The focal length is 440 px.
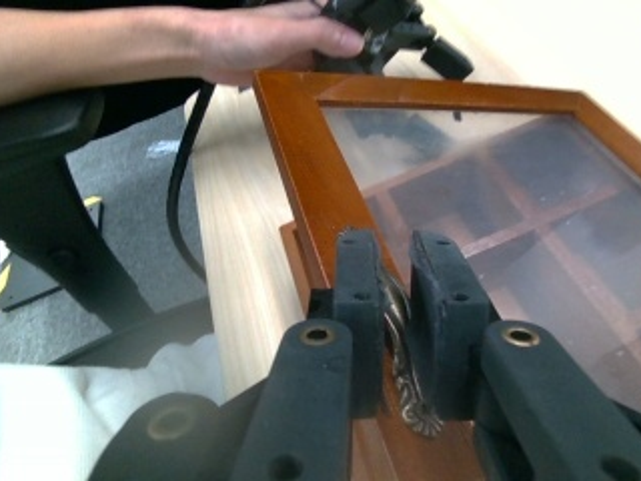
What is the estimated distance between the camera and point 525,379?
5.9cm

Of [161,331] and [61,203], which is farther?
[161,331]

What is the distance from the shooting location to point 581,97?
28.8cm

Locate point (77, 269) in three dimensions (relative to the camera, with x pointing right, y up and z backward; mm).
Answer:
(-246, -30, -460)

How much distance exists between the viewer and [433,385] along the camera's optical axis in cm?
8.1

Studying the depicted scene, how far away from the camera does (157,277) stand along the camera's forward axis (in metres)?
1.292

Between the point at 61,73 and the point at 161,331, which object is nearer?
the point at 61,73

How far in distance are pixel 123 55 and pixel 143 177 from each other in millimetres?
1350

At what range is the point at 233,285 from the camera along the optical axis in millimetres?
319

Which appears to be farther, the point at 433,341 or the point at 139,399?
the point at 139,399

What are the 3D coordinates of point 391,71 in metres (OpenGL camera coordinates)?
(0.064, 0.151, -0.384)

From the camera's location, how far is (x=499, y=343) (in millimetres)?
67

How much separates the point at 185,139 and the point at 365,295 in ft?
1.237

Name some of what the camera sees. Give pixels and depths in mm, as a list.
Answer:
- small metal handle (401,351): 102 mm

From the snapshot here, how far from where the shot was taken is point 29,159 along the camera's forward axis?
32.8cm

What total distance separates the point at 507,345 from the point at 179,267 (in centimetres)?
129.6

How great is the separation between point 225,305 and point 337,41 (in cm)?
19.4

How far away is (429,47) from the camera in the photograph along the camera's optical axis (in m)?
0.342
